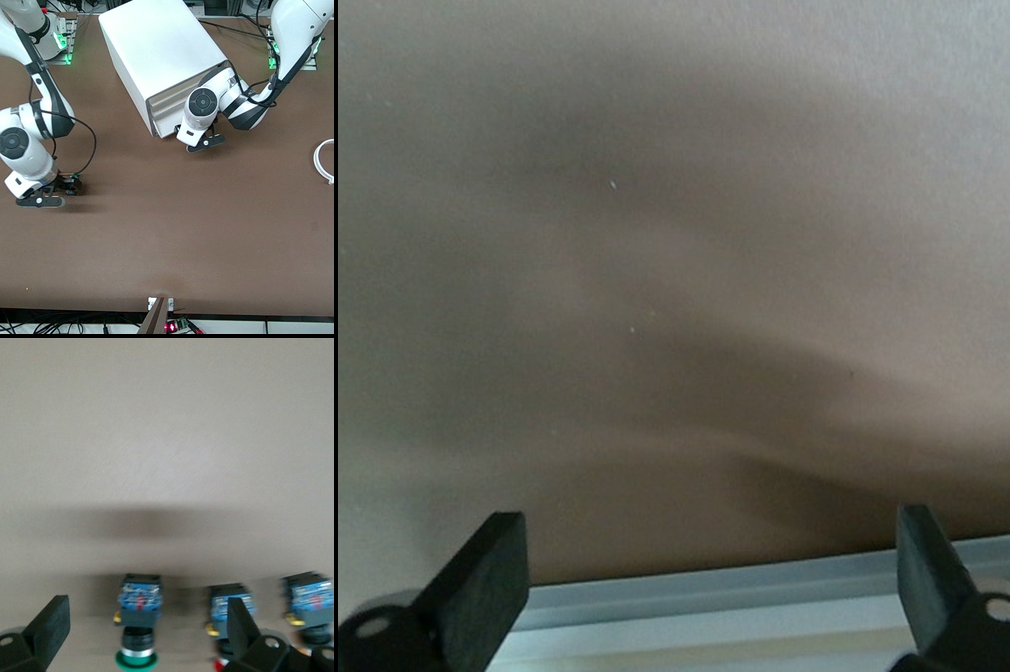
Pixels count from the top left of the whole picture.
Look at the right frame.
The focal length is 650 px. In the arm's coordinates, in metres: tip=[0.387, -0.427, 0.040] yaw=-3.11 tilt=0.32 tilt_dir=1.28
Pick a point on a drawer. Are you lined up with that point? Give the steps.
Drawer: at (883, 571)
Where the gripper would land: (737, 423)
Offset right in the image ≈ 0.047 m
Offset up in the image ≈ -0.041 m
Image right, in the arm's axes = (cos(yaw), sin(yaw)) = (cos(-3.11), sin(-3.11)) = (-1.000, -0.032)
Image up, in the arm's axes = (-sin(yaw), cos(yaw)) = (0.032, -1.000)
Move = offset right * image right + offset up * image up = 0.047 * (-1.000, -0.032) + (-0.041) * (0.032, -1.000) = (-0.048, 0.039) m
Target = tip + move = (0.387, -0.427) + (-0.048, 0.039) = (0.339, -0.388) m
Distance to move = sqrt((-0.048)^2 + 0.039^2) = 0.062 m
Lined up (within 0.02 m)? 0.062 >= 0.02, so no
